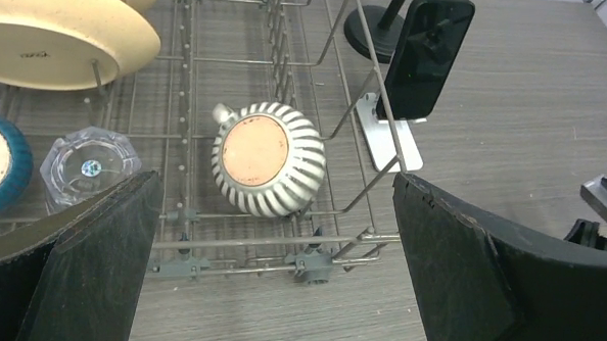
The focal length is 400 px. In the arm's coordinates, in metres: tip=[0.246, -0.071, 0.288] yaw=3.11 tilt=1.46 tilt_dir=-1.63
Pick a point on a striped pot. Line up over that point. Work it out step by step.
Striped pot: at (268, 149)
Going straight down, the gripper lands at: (220, 310)
Gap right in the picture ≈ 0.021 m
Gap up in the picture ≈ 0.099 m
Picture right, in the arm's axes = (cos(yaw), sin(yaw)) = (cos(3.11), sin(3.11)) = (-1.000, 0.032)
Picture up, in the arm's axes = (-sin(yaw), cos(yaw)) = (-0.032, -1.000)
Move = gap right × picture right + gap up × picture up = 0.021 × (-1.000, 0.032) + 0.099 × (-0.032, -1.000) = (-0.024, -0.098) m
Target = tip + move = (0.246, -0.071) + (-0.024, -0.098) = (0.222, -0.169) m
Distance to move = √((-0.024)² + (-0.098)²) = 0.101 m
Lined up before the move (within 0.02 m)? 0.101 ≥ 0.02, so no
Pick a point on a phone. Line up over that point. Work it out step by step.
Phone: at (435, 25)
Going straight down, the gripper lands at: (220, 310)
Gap right in the picture ≈ 0.185 m
Gap up in the picture ≈ 0.248 m
Picture right, in the arm's axes = (cos(yaw), sin(yaw)) = (cos(3.11), sin(3.11)) = (-1.000, 0.032)
Picture up, in the arm's axes = (-sin(yaw), cos(yaw)) = (-0.032, -1.000)
Move = gap right × picture right + gap up × picture up = 0.185 × (-1.000, 0.032) + 0.248 × (-0.032, -1.000) = (-0.193, -0.242) m
Target = tip + move = (0.246, -0.071) + (-0.193, -0.242) = (0.053, -0.313) m
Distance to move = √((-0.193)² + (-0.242)²) = 0.310 m
Lined up before the move (within 0.02 m)? 0.310 ≥ 0.02, so no
